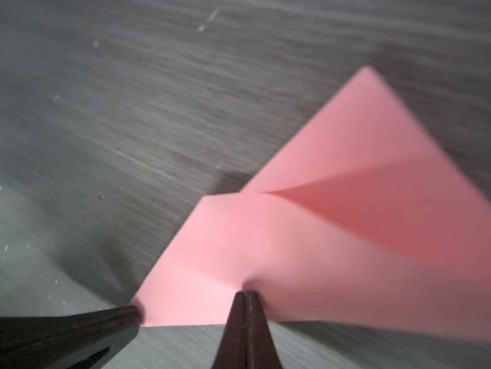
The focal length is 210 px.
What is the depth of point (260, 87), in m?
0.072
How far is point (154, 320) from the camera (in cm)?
12.6
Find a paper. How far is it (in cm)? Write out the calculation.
Position in the image: (337, 252)
Edges: (350, 324), (366, 68)
Apparent span = √((366 − 350)² + (324 − 68)²) = 256 px
Physical span ≈ 8.2 cm
Depth = focal length × physical span ÷ apparent span = 210 × 8.2 ÷ 256 = 6.7 cm
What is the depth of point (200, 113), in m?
0.082
